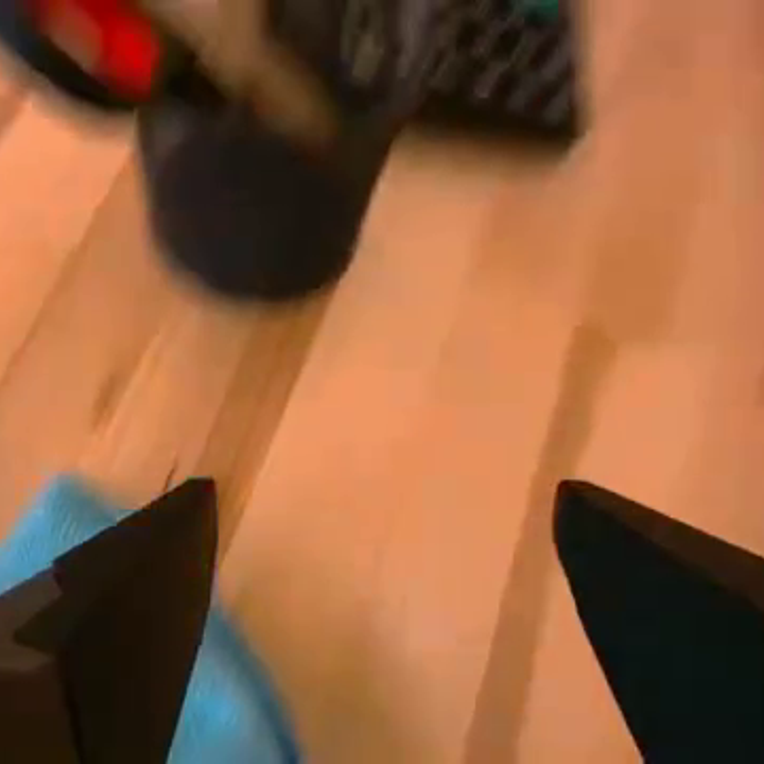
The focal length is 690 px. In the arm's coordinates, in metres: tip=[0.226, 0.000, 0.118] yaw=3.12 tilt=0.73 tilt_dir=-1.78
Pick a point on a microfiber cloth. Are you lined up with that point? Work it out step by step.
Microfiber cloth: pixel (232, 731)
Spot straight below the gripper: (292, 583)
Error right in the image: about -0.018 m
Error up in the image: about -0.045 m
Image right, in the arm's axes = (cos(yaw), sin(yaw)) = (cos(3.12), sin(3.12)) = (-1.000, 0.022)
Image up, in the arm's axes = (-sin(yaw), cos(yaw)) = (-0.022, -1.000)
Move = error right * image right + error up * image up = -0.018 * (-1.000, 0.022) + (-0.045) * (-0.022, -1.000) = (0.019, 0.045) m
New position = tip + move = (0.226, 0.000) + (0.019, 0.045) = (0.245, 0.045) m
Distance to move = sqrt(0.019^2 + 0.045^2) = 0.049 m
Lined up (within 0.02 m)? 0.049 >= 0.02, so no
